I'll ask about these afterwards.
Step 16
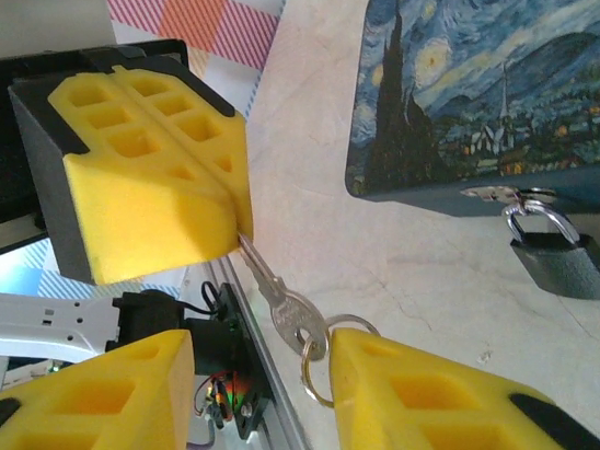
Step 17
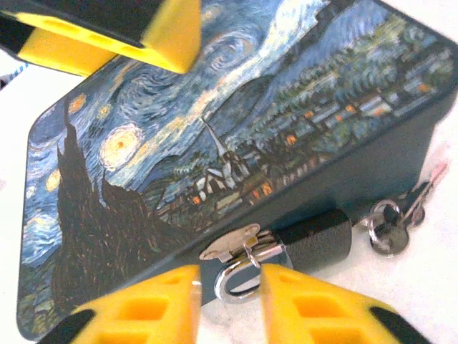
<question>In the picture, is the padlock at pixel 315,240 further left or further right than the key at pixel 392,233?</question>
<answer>left</answer>
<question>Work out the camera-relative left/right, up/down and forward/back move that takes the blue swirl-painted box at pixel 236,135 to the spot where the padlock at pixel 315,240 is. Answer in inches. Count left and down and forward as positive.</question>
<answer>-1.1, 1.4, 0.0</answer>
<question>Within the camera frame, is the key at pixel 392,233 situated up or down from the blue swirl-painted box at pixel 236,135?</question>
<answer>down</answer>
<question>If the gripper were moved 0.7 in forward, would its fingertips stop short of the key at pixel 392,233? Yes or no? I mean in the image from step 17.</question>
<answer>yes</answer>
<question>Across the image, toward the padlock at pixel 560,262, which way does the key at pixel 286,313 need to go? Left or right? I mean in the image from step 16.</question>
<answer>right</answer>
